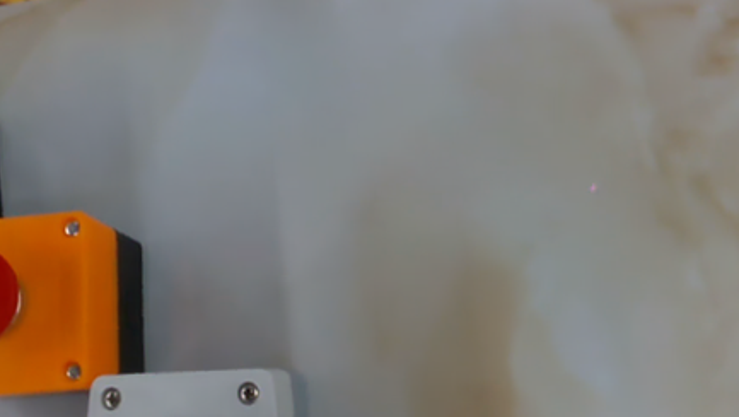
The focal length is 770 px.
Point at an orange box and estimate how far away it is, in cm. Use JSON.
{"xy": [24, 325], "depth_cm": 30.9}
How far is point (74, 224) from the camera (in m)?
0.32
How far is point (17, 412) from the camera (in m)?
0.38
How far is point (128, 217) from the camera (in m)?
0.38
